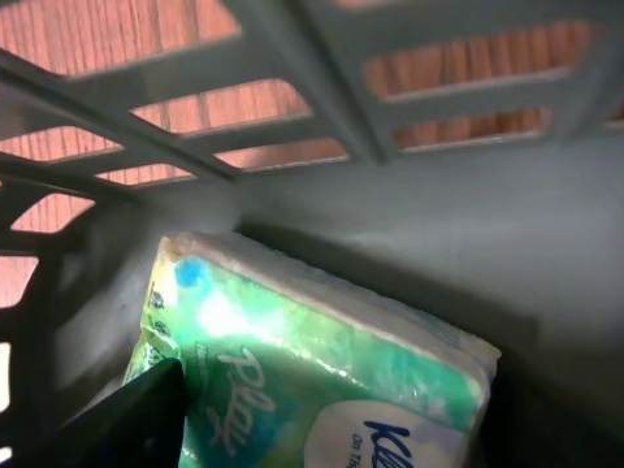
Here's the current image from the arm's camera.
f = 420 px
The teal packet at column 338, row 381 lies roughly 2 centimeters from the fingertips.
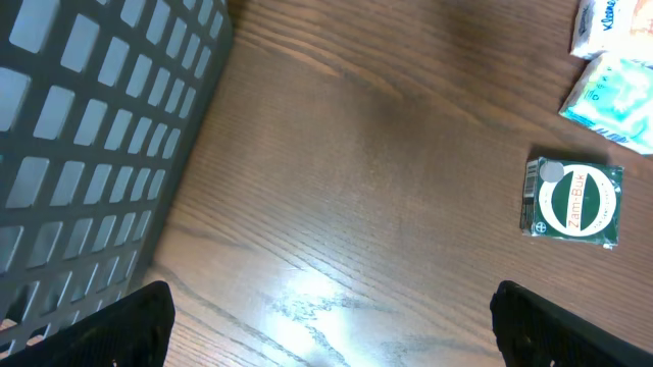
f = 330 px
The green round-label Zam-Buk box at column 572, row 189 lies roughly 25 centimeters from the fingertips.
